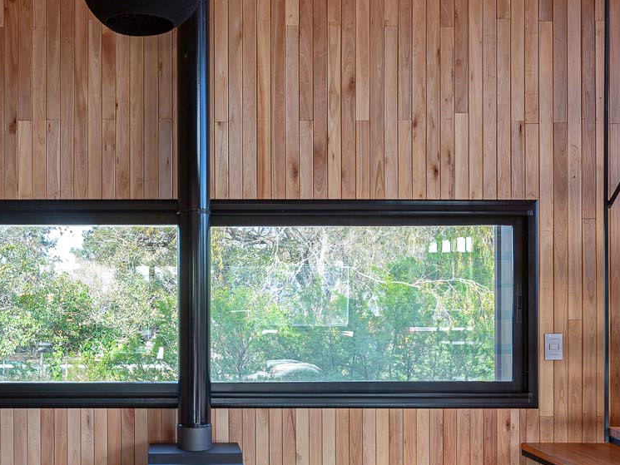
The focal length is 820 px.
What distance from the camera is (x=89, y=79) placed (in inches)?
144

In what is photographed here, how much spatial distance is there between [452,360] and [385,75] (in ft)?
4.45

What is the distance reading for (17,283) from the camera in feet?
12.1

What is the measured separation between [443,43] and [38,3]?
187 centimetres

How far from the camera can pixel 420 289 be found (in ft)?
13.1

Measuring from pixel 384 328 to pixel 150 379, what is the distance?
3.64ft

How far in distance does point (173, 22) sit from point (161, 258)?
195 cm

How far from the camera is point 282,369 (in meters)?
3.87

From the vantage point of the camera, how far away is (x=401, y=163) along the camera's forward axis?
12.8 feet

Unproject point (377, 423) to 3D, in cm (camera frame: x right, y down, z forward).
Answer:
(28, 87, 388)

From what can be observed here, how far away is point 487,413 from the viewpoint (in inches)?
156

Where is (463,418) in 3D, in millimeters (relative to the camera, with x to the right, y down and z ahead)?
(669, 845, 3953)

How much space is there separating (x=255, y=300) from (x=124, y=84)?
3.85 ft

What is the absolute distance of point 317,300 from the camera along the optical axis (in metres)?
3.91

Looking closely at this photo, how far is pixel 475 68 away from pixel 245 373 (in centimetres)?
176

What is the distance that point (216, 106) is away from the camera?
3.75 meters

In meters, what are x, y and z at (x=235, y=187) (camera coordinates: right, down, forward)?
(-0.35, -0.21, 3.76)

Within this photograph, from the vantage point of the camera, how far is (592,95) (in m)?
4.05
